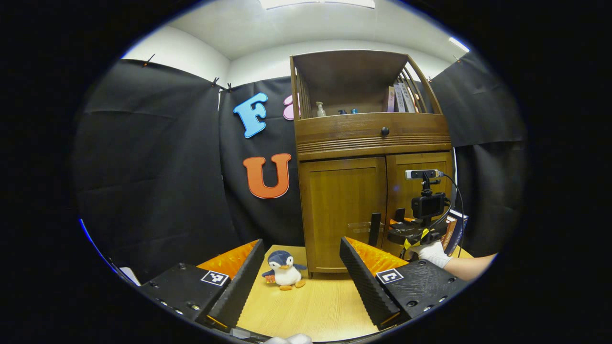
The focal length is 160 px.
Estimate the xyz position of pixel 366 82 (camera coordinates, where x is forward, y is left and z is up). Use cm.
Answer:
(62.4, -32.9, 55.6)

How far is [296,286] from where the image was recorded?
41.2 centimetres

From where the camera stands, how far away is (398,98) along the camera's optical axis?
19.72 inches

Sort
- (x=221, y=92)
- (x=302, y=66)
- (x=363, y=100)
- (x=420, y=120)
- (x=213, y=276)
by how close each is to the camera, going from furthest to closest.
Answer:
(x=221, y=92), (x=363, y=100), (x=302, y=66), (x=420, y=120), (x=213, y=276)

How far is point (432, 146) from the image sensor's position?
34.7 centimetres

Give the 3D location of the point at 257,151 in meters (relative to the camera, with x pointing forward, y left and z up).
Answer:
(0.895, 0.289, 0.159)

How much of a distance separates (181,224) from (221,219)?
0.27 m

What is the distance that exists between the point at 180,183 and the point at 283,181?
23.09 inches

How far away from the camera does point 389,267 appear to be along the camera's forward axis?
0.08m

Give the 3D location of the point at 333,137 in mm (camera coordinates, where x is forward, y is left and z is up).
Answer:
(428, -83, 123)

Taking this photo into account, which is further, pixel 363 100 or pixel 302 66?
pixel 363 100

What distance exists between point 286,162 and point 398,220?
673mm

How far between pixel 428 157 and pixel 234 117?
109.0 centimetres

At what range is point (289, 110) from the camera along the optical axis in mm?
868

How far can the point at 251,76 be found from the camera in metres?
0.90

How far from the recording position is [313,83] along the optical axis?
66.6 centimetres

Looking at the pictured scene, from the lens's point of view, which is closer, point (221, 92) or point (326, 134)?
point (326, 134)

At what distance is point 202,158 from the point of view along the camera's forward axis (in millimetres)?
728

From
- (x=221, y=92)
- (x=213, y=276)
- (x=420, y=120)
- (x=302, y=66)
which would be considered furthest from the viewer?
(x=221, y=92)

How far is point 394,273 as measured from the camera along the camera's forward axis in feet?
0.21

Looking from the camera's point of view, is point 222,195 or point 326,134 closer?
point 326,134

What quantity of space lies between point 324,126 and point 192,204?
2.514 feet

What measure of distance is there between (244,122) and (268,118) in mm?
172
